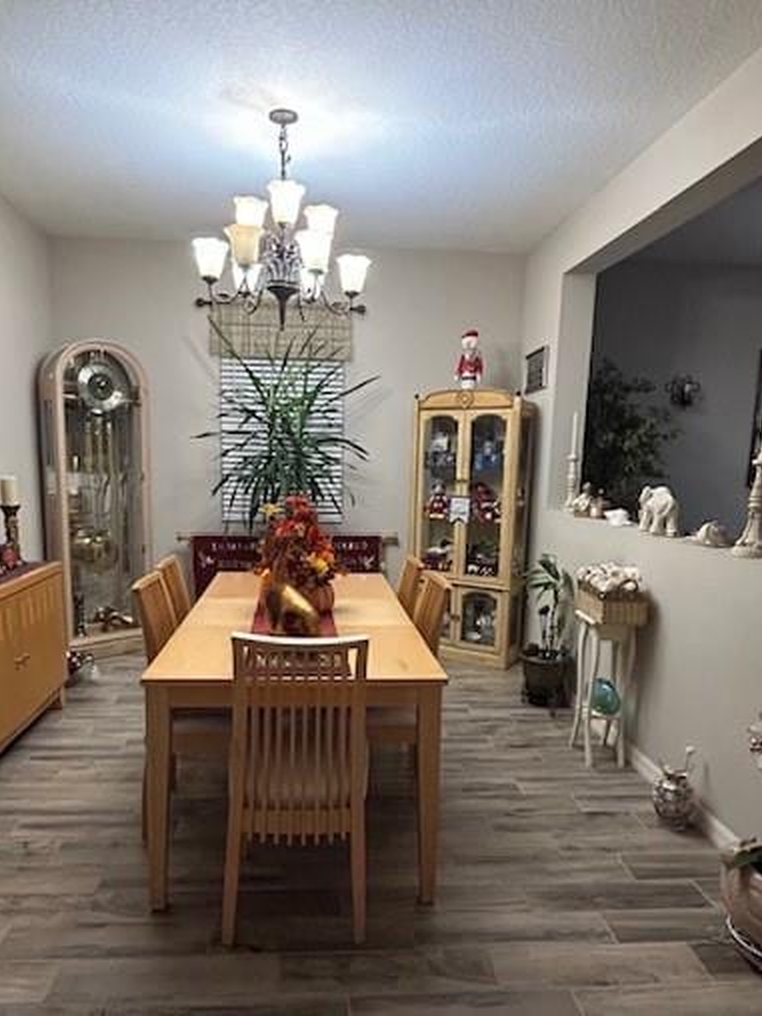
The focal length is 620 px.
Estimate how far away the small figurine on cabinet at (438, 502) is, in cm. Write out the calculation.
Endpoints: (440, 480), (436, 518)
True size ≈ 25.6 cm
Size in the image = √((440 − 436)² + (518 − 480)²) = 38 px
Distance = focal length × true size ÷ size in the image = 620 × 25.6 ÷ 38 = 417.7 cm
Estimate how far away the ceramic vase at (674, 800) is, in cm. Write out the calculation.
Endpoints: (674, 769), (674, 830)
True size ≈ 22.2 cm
Size in the image = 830 − 769 = 61 px
Distance = focal length × true size ÷ size in the image = 620 × 22.2 ÷ 61 = 225.6 cm
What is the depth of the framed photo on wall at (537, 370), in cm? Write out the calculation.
Endpoints: (536, 348), (534, 393)
True size ≈ 29.0 cm
Size in the image = √((536 − 534)² + (393 − 348)²) = 45 px
Distance = focal length × true size ÷ size in the image = 620 × 29.0 ÷ 45 = 399.6 cm
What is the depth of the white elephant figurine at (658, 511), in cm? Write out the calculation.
Endpoints: (658, 485), (658, 535)
True size ≈ 21.1 cm
Size in the image = 535 − 485 = 50 px
Distance = focal length × true size ÷ size in the image = 620 × 21.1 ÷ 50 = 261.6 cm
